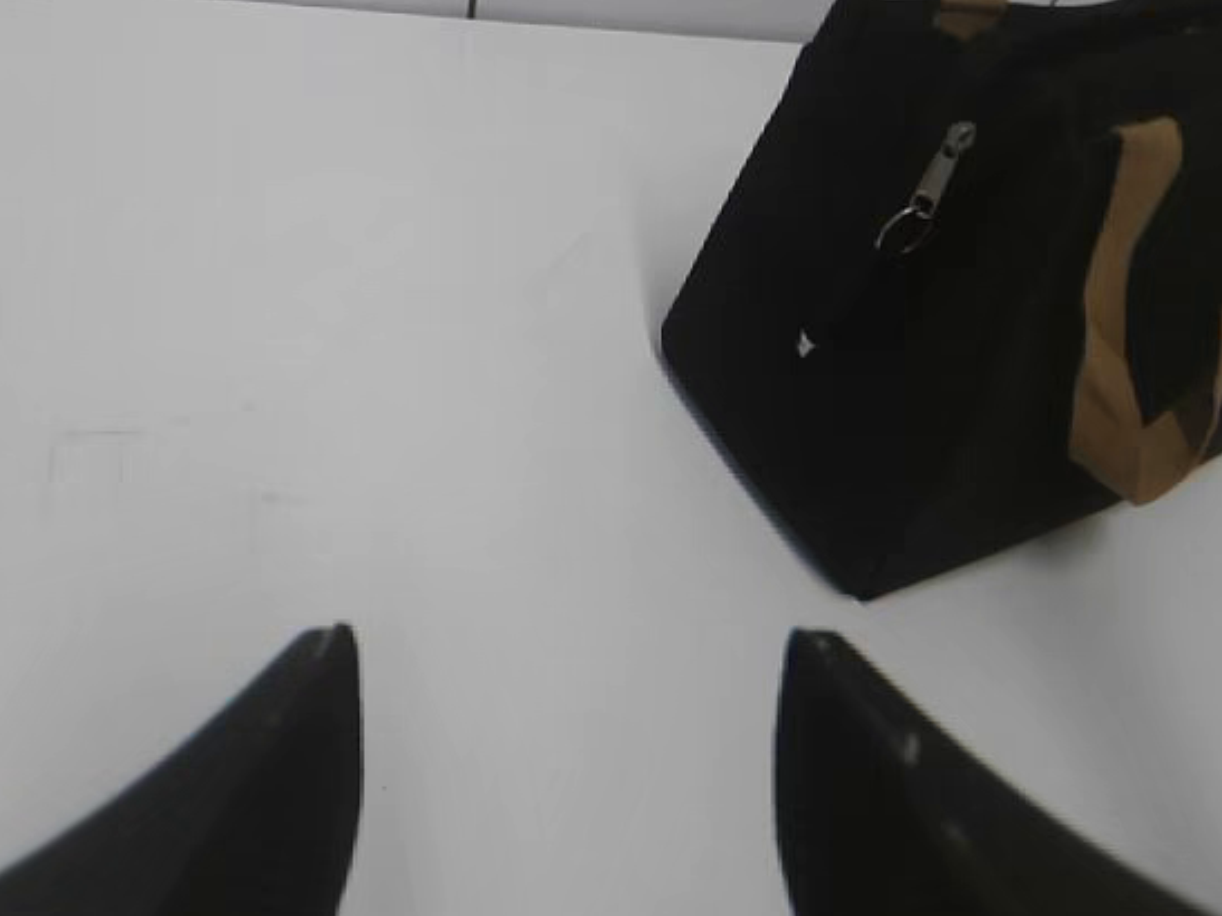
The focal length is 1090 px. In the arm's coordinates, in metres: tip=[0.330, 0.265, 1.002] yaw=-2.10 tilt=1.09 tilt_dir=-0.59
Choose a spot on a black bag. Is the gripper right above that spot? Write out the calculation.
Black bag: pixel (885, 401)
Where the gripper would land: below the image
Offset right in the image ~ 0.133 m
Offset up in the image ~ 0.208 m
Image right, in the arm's axes = (cos(yaw), sin(yaw)) = (cos(-2.10), sin(-2.10)) = (-0.505, -0.863)
Image up, in the arm's axes = (-sin(yaw), cos(yaw)) = (0.863, -0.505)
Move = offset right * image right + offset up * image up = 0.133 * (-0.505, -0.863) + 0.208 * (0.863, -0.505) = (0.112, -0.220) m
Target = tip + move = (0.330, 0.265) + (0.112, -0.220) = (0.442, 0.045) m
Distance to move = sqrt(0.112**2 + (-0.220)**2) = 0.247 m
Lined up (within 0.02 m)? 0.247 >= 0.02, so no
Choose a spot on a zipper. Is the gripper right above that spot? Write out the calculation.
Zipper: pixel (932, 188)
Where the gripper would land: below the image
Offset right in the image ~ 0.122 m
Offset up in the image ~ 0.225 m
Image right, in the arm's axes = (cos(yaw), sin(yaw)) = (cos(-2.10), sin(-2.10)) = (-0.505, -0.863)
Image up, in the arm's axes = (-sin(yaw), cos(yaw)) = (0.863, -0.505)
Move = offset right * image right + offset up * image up = 0.122 * (-0.505, -0.863) + 0.225 * (0.863, -0.505) = (0.133, -0.219) m
Target = tip + move = (0.330, 0.265) + (0.133, -0.219) = (0.463, 0.046) m
Distance to move = sqrt(0.133**2 + (-0.219)**2) = 0.256 m
Lined up (within 0.02 m)? 0.256 >= 0.02, so no
